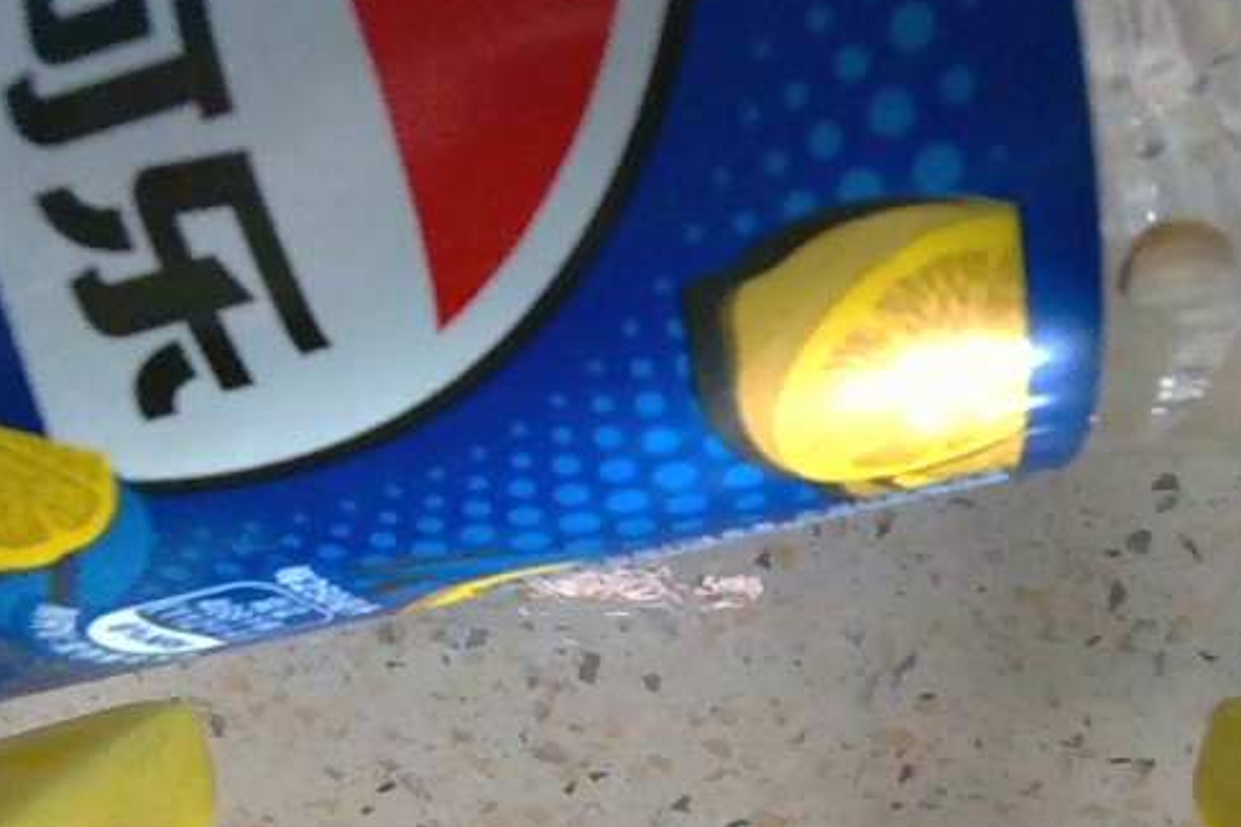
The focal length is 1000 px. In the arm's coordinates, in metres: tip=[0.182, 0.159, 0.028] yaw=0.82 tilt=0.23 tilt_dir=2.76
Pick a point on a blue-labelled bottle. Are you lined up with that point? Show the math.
Blue-labelled bottle: at (506, 144)
Spot straight below the gripper: (713, 645)
Offset right in the picture ~ -0.004 m
Offset up in the picture ~ 0.056 m
Picture right, in the arm's axes = (cos(yaw), sin(yaw)) = (cos(0.82), sin(0.82)) = (0.682, 0.731)
Picture up, in the arm's axes = (-sin(yaw), cos(yaw)) = (-0.731, 0.682)
Move = offset right * picture right + offset up * picture up = -0.004 * (0.682, 0.731) + 0.056 * (-0.731, 0.682) = (-0.044, 0.035) m
New position = tip + move = (0.182, 0.159) + (-0.044, 0.035) = (0.138, 0.194) m
Length of the move = sqrt((-0.044)**2 + 0.035**2) = 0.056 m
Lined up (within 0.02 m)? 0.056 >= 0.02, so no
